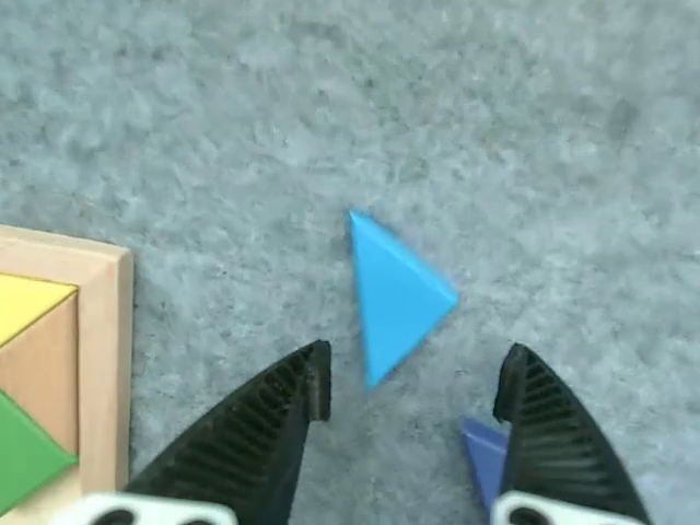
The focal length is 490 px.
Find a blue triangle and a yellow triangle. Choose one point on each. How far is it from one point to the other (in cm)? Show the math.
Blue triangle: pixel (405, 298), depth ≈ 12.0 cm
Yellow triangle: pixel (27, 300), depth ≈ 12.2 cm
Difference in the image plane ≈ 9.3 cm
Depth difference = 12.2 - 12.0 = 0.2 cm
Distance = √(difference in the image plane² + depth difference²) = √(9.3² + 0.2²) = 9.3 cm
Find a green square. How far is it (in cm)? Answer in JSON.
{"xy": [33, 459], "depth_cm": 13.5}
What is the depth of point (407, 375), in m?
0.137
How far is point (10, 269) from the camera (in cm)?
12.0
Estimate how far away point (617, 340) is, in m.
0.133
